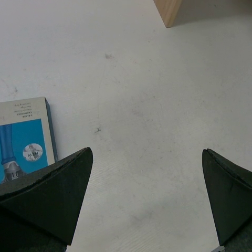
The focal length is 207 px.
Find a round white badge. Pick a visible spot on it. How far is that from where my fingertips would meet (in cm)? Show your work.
Where the fingertips would meet: pixel (147, 152), depth ≈ 14.9 cm
Round white badge: pixel (32, 152), depth ≈ 32.1 cm
Forward = object depth - fingertip depth = 32.1 - 14.9 = 17.2 cm
Right of the fingertips ≈ -18.6 cm
Down from the fingertips ≈ 2.1 cm
Total distance = sqrt(forward^2 + right^2 + down^2) = sqrt(17.2^2 + (-18.6)^2 + 2.1^2) = 25.4 cm
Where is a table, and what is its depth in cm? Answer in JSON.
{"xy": [140, 115], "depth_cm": 42.3}
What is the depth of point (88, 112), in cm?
39.9
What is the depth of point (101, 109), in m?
0.407
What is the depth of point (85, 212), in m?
0.341
